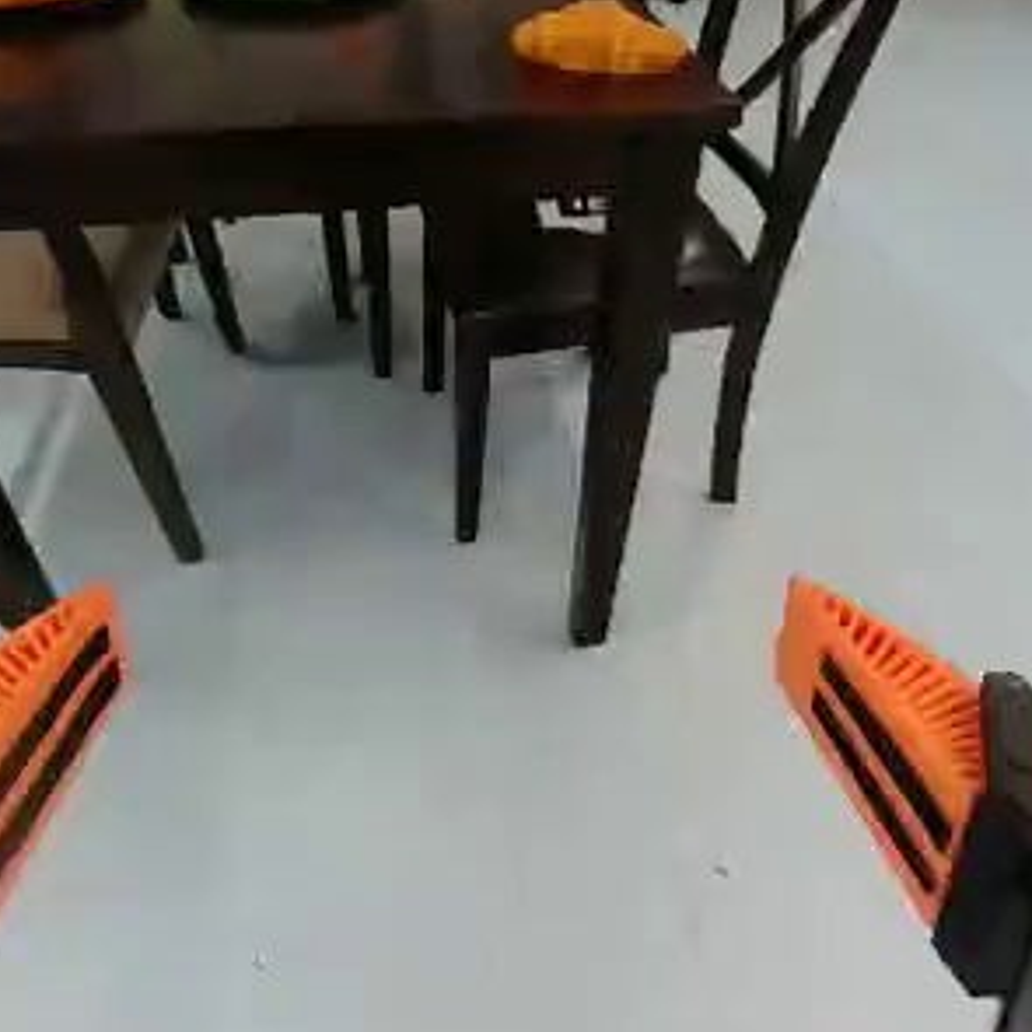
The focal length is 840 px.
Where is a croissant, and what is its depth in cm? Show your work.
Location: (596, 36)
Edges: (512, 36), (676, 36)
Size in the image = 676 − 512 = 164 px
Actual size ≈ 13.2 cm
Depth = focal length × actual size / size in the image = 840 × 13.2 / 164 = 67.6 cm
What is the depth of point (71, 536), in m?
1.209
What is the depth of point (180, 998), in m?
0.791
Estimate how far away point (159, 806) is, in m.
0.920
